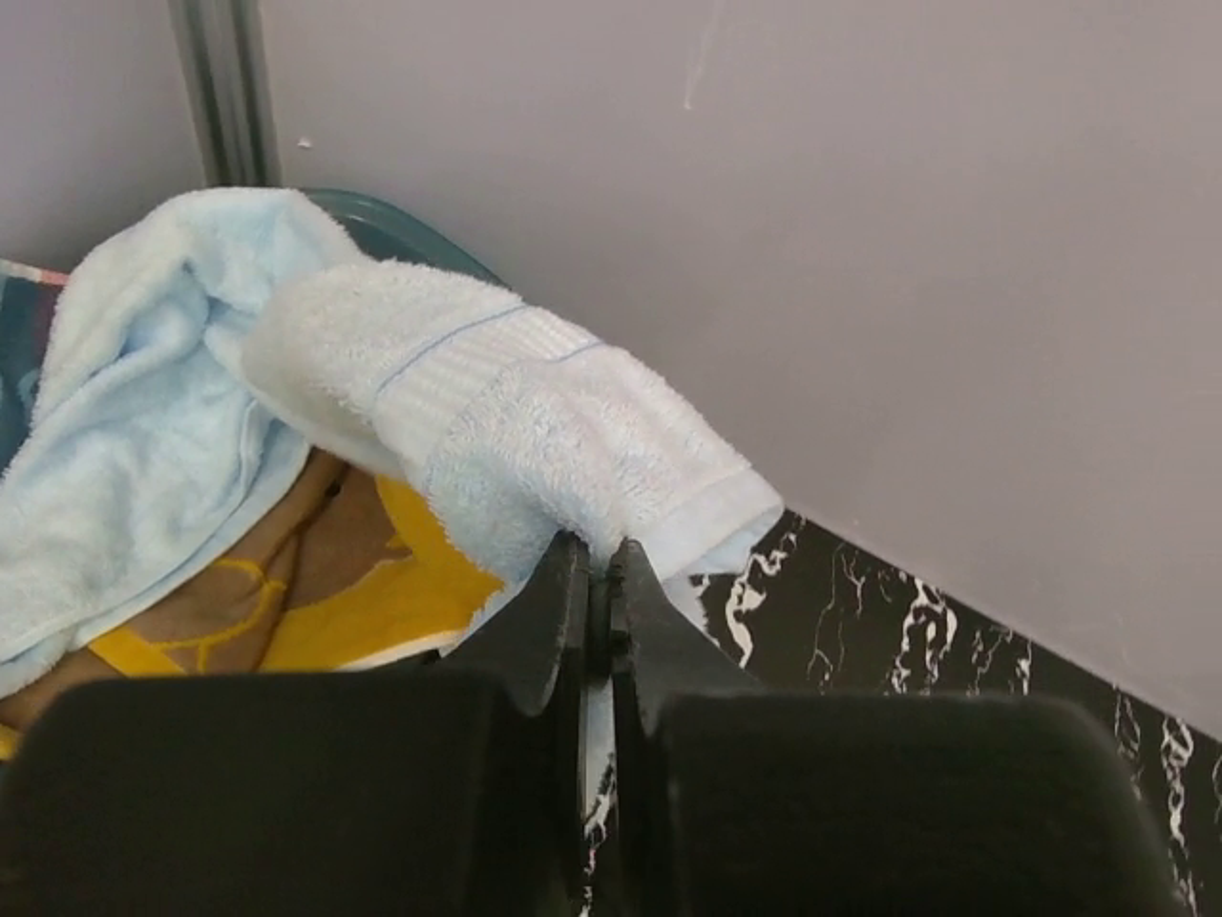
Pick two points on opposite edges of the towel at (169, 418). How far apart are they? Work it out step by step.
Physical size ≈ 21.3 cm
Endpoints: (102, 630), (242, 190)
Size in pixels = √((242 - 102)² + (630 - 190)²) = 462 px
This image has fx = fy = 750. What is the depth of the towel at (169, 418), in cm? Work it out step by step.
Depth = focal length × physical size / size in pixels = 750 × 21.3 / 462 = 34.6 cm
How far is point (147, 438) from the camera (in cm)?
37.3
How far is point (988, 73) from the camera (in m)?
0.274
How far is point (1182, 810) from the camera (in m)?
0.515
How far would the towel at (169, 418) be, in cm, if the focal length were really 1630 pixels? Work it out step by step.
Depth = focal length × physical size / size in pixels = 1630 × 21.3 / 462 = 75.1 cm
